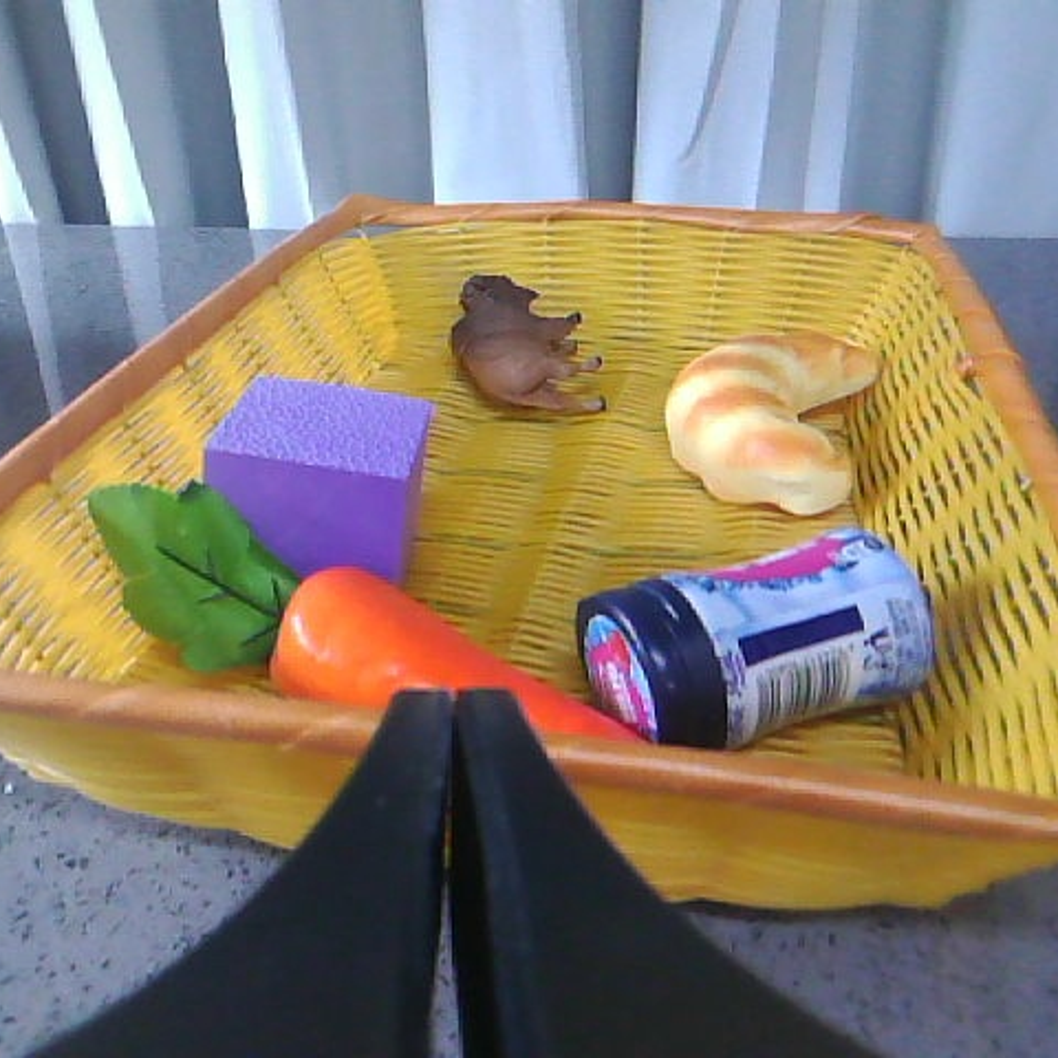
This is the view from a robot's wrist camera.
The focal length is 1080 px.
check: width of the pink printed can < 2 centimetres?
Nope.
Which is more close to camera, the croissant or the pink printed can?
pink printed can
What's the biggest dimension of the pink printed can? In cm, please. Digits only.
8.8
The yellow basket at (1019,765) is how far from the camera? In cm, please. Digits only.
24.6
